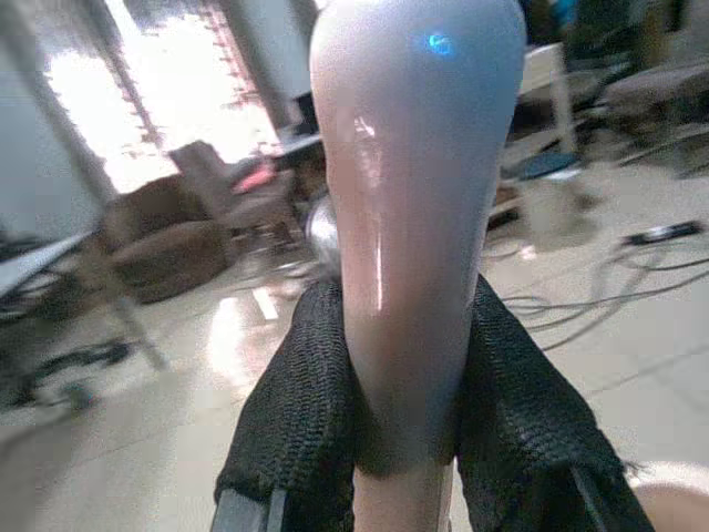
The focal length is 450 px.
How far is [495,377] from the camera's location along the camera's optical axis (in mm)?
64

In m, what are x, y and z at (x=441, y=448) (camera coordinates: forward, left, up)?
(0.073, -0.013, -0.030)

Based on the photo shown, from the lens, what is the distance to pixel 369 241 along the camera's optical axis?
59 millimetres

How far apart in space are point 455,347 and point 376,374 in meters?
0.01

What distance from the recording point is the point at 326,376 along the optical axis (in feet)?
0.20

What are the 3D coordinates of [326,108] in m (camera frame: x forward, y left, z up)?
(0.062, 0.005, 0.022)

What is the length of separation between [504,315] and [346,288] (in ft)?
0.09

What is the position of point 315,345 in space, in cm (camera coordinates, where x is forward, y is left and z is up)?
(6.6, 0.6, -1.1)

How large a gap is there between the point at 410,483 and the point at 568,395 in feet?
0.10

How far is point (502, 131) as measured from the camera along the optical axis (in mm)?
62

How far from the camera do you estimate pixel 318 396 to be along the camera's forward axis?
5.9 centimetres

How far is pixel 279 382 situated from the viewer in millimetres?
62

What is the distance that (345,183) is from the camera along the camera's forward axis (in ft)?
0.20

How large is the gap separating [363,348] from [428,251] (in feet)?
0.06

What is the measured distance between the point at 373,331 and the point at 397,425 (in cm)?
1.7

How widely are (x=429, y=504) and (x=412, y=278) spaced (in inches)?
1.87

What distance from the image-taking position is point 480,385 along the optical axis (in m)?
0.07

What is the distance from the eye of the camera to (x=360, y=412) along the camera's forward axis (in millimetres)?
69
